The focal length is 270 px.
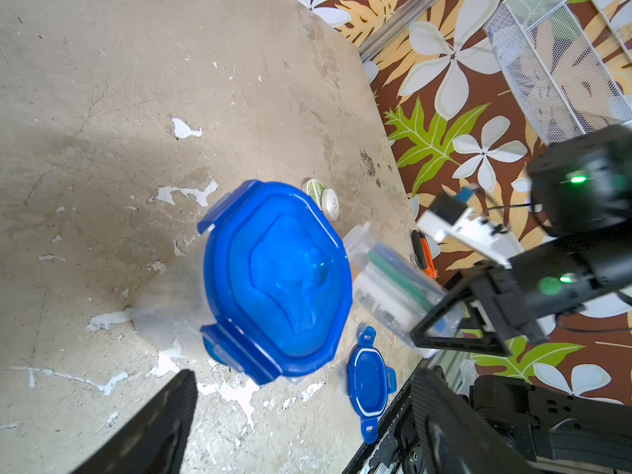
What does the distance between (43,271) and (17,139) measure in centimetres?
8.8

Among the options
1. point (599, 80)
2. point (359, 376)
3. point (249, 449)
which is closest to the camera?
point (249, 449)

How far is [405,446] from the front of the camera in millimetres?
381

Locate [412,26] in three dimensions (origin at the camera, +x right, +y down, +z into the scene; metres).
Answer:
(0.251, -0.517, 0.697)

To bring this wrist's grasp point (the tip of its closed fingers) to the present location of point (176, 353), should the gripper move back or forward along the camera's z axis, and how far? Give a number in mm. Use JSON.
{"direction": "forward", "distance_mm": 109}

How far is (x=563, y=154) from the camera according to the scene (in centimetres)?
22.7

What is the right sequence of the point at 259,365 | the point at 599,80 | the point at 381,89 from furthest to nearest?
1. the point at 381,89
2. the point at 599,80
3. the point at 259,365

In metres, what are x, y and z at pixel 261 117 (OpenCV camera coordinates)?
(-0.075, -0.152, 0.358)

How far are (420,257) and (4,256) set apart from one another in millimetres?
616

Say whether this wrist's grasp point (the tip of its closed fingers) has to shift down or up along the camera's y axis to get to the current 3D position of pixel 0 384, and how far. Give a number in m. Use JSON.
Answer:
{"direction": "down", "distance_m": 0.027}

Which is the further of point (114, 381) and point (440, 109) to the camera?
point (440, 109)

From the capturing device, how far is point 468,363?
25.64 inches

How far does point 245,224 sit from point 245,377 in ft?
0.622

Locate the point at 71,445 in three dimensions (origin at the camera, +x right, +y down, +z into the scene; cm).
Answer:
(-14.7, 11.8, 15.7)

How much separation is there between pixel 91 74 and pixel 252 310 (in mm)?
254

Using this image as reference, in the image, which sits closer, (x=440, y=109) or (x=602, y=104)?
(x=602, y=104)

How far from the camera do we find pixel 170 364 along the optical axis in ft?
0.675

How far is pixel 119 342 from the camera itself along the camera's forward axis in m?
0.186

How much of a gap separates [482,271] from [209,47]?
39.1 cm

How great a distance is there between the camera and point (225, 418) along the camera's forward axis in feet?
0.738

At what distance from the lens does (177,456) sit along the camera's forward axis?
3.19 inches

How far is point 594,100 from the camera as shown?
1.641 ft

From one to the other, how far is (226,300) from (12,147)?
0.200m

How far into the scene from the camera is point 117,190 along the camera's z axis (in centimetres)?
21.0

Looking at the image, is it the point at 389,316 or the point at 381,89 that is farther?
the point at 381,89

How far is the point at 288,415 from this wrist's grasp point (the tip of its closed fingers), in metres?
0.211

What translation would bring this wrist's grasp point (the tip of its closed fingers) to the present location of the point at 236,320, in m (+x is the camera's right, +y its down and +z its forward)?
(-0.027, -0.021, 0.002)
